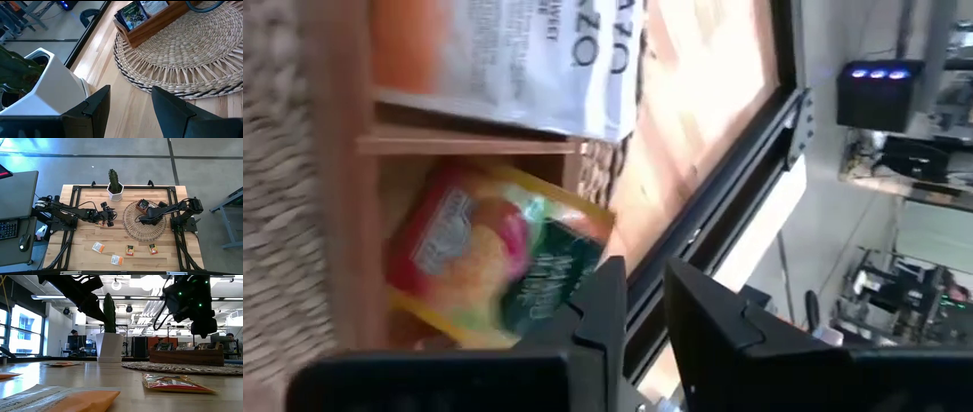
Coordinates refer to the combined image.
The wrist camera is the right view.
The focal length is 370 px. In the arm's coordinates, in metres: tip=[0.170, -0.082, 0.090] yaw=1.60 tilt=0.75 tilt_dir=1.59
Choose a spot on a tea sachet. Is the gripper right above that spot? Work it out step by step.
Tea sachet: pixel (489, 269)
Going straight down, the gripper lands at: (570, 228)
Error right in the image ≈ -0.027 m
Error up in the image ≈ -0.012 m
Image right, in the arm's axes = (cos(yaw), sin(yaw)) = (cos(1.60), sin(1.60)) = (-0.029, 1.000)
Image up, in the arm's axes = (-sin(yaw), cos(yaw)) = (-1.000, -0.029)
Move = error right × image right + error up × image up = -0.027 × (-0.029, 1.000) + (-0.012) × (-1.000, -0.029) = (0.013, -0.027) m
Goal = tip + move = (0.170, -0.082) + (0.013, -0.027) = (0.183, -0.109) m
Distance to move = √(0.013² + (-0.027)²) = 0.030 m
Lined up (within 0.02 m)? 0.030 ≥ 0.02, so no
